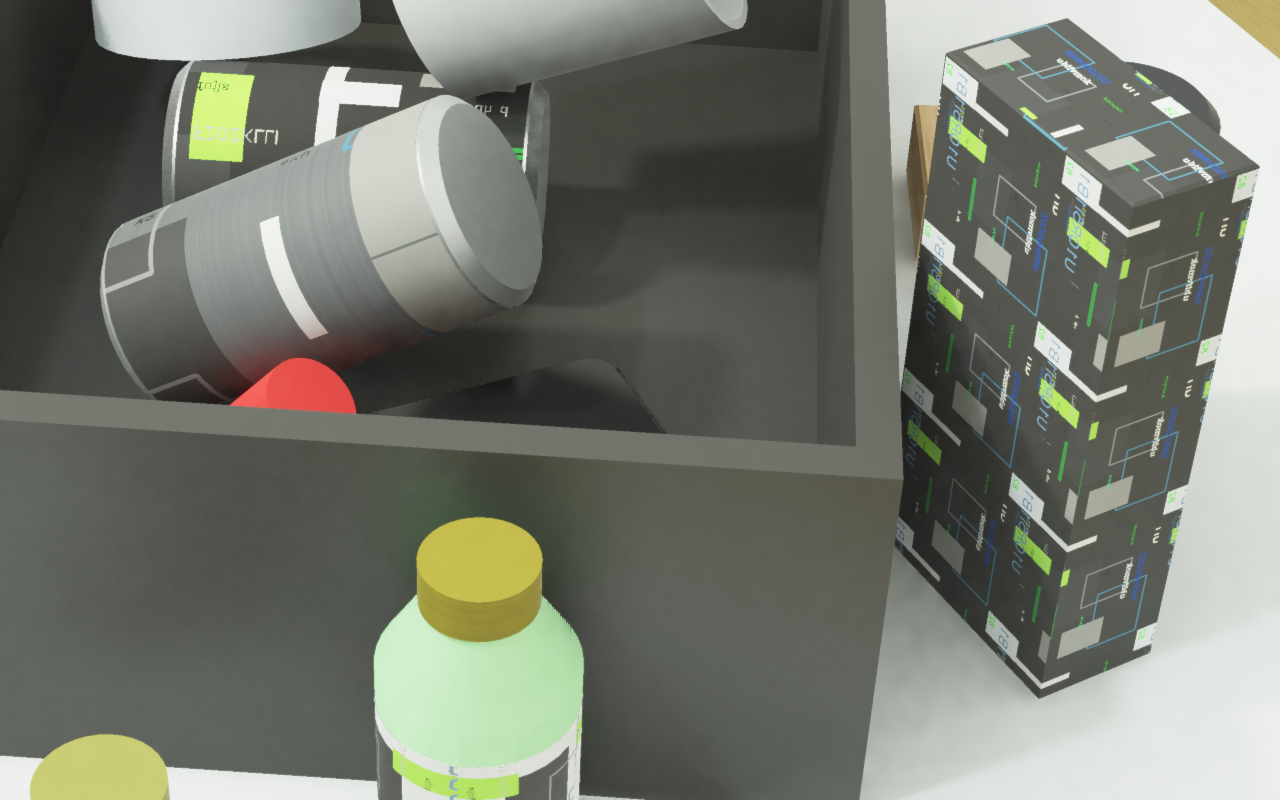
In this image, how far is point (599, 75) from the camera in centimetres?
100.8

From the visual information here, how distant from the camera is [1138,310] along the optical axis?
0.68 metres

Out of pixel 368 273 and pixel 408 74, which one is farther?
pixel 408 74

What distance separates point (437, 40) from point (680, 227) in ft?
0.45

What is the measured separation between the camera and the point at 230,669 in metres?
0.70

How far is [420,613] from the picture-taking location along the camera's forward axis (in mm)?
644

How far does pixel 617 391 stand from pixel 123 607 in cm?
20.8

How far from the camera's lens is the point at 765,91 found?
3.295 ft

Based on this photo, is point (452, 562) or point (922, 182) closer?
point (452, 562)

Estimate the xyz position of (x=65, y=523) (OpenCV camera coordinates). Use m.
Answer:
(-0.145, 0.031, 0.676)

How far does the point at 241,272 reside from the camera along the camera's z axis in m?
0.79

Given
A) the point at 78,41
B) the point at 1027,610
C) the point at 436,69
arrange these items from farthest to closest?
the point at 78,41 → the point at 436,69 → the point at 1027,610

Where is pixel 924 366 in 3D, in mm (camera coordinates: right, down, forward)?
(81, -10, 765)

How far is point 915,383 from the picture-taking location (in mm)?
773

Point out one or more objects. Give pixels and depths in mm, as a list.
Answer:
- can (325, 256): 774 mm
- box (1062, 346): 701 mm

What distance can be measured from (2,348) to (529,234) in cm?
18.6

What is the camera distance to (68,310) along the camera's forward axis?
34.72 inches

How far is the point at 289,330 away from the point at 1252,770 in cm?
30.4
